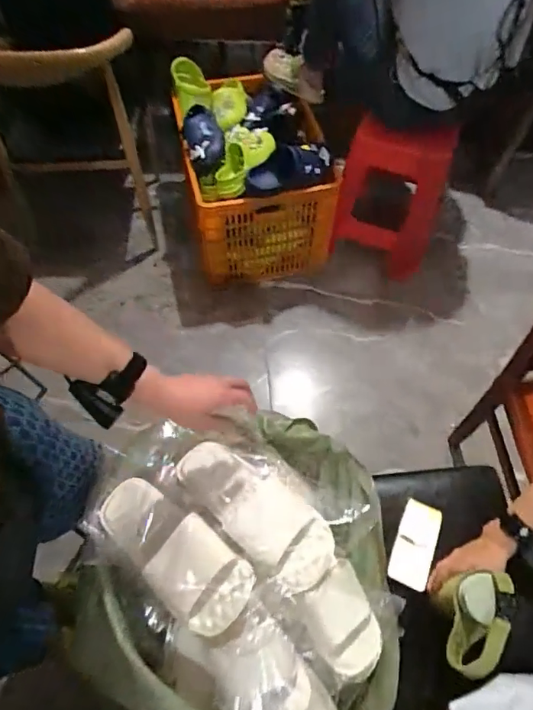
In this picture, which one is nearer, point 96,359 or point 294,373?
point 96,359

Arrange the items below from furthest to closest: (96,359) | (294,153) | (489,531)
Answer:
(294,153)
(489,531)
(96,359)

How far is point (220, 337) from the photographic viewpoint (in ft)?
5.919

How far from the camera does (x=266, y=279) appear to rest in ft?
6.262

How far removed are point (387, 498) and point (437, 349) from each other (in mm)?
846

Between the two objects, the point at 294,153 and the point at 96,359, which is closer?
the point at 96,359

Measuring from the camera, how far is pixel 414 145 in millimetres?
1727

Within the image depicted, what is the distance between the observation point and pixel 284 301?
1.841m

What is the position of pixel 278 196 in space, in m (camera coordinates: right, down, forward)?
(0.037, -0.496, 1.503)

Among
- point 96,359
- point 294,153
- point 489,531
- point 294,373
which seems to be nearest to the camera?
point 96,359

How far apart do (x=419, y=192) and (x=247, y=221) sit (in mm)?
756

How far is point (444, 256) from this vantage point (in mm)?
2007

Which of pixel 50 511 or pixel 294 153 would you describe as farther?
pixel 294 153

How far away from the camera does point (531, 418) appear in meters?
1.169

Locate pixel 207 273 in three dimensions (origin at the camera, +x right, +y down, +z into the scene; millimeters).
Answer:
(-240, -330, 1949)

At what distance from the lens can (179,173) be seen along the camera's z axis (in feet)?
7.222

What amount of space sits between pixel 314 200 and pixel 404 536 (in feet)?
3.458

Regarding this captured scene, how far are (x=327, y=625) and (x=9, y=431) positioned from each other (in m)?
0.496

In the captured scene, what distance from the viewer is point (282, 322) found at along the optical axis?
1818 millimetres

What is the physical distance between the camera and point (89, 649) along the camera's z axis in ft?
2.258

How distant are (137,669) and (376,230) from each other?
166.5 centimetres

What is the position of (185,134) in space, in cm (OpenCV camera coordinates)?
(-28.6, -77.4, 168.5)

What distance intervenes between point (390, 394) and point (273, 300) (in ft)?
1.832
